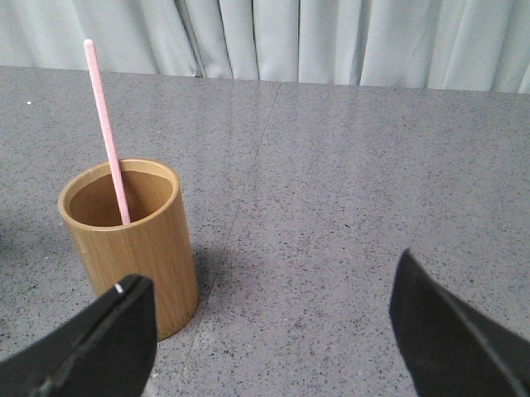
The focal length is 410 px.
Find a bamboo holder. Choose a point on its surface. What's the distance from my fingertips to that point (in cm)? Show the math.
Where the fingertips would meet: at (272, 300), depth ≈ 11.7 cm
Bamboo holder: at (142, 249), depth ≈ 27.6 cm
Forward = object depth − fingertip depth = 27.6 − 11.7 = 15.9 cm
Right of the fingertips ≈ -8.4 cm
Down from the fingertips ≈ 0.9 cm
Distance = √(forward² + right² + down²) = √(15.9² + (-8.4)² + 0.9²) = 18.0 cm
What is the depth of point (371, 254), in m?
0.410
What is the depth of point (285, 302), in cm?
36.7
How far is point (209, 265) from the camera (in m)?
0.403
